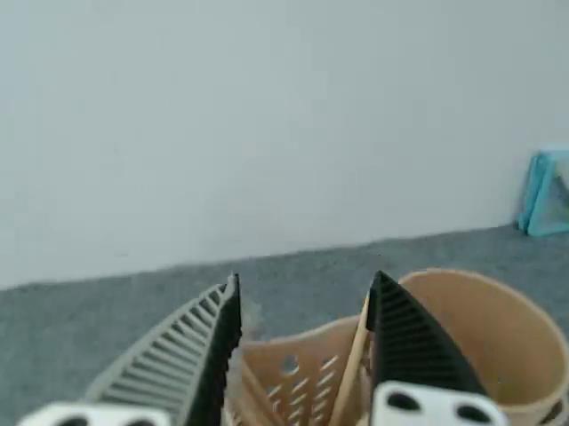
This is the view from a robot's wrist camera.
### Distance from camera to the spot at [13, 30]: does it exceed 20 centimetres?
Yes.

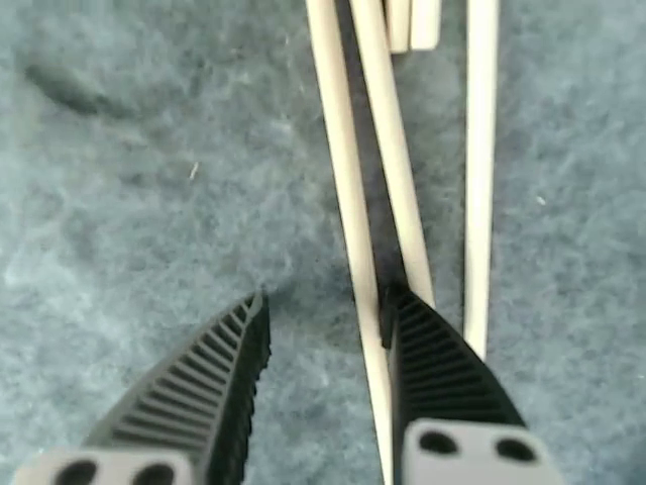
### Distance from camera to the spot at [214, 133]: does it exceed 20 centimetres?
No.

